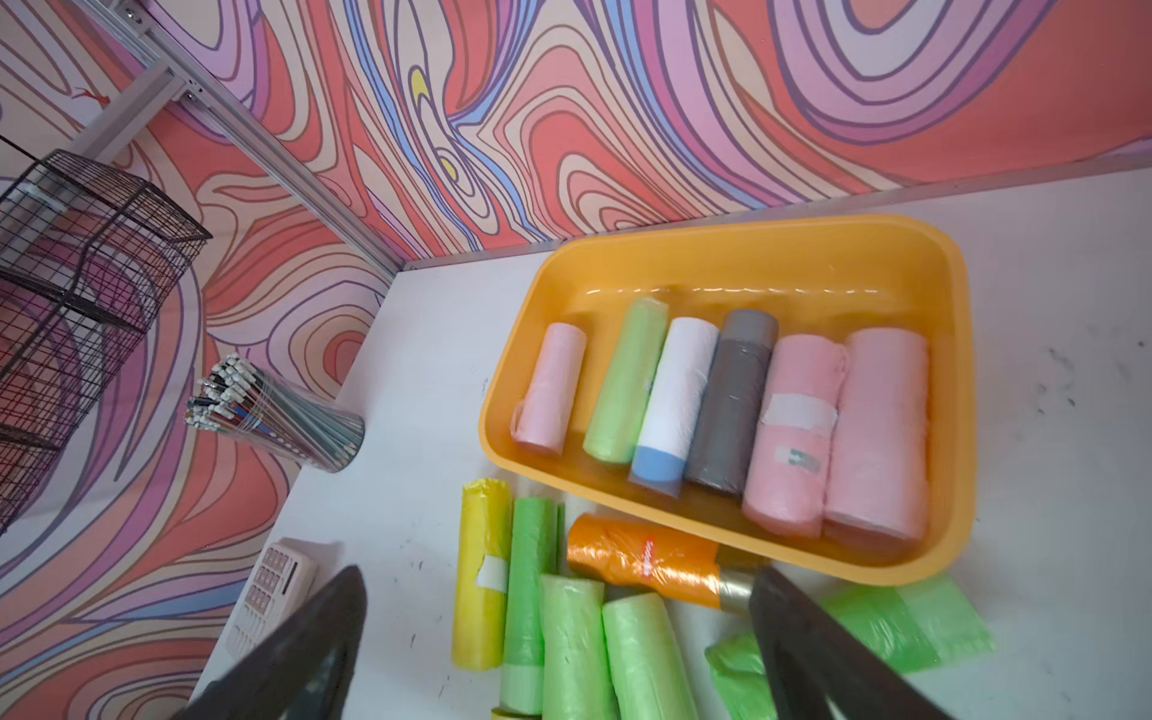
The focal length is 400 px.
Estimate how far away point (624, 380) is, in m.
0.375
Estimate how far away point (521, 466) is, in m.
0.354
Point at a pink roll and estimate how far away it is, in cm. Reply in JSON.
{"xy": [810, 361], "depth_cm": 30.4}
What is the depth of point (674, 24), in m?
0.367
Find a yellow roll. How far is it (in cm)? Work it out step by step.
Position in the image: (486, 511)
Opposite edges: (457, 573), (506, 576)
Apparent size = sqrt((506 - 457)**2 + (576 - 573)**2) = 49 px
True size ~ 4.5 cm
Distance from the camera = focal length * true size / apparent size = 400 * 4.5 / 49 = 36.7 cm
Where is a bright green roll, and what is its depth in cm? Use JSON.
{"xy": [578, 686], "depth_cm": 28.0}
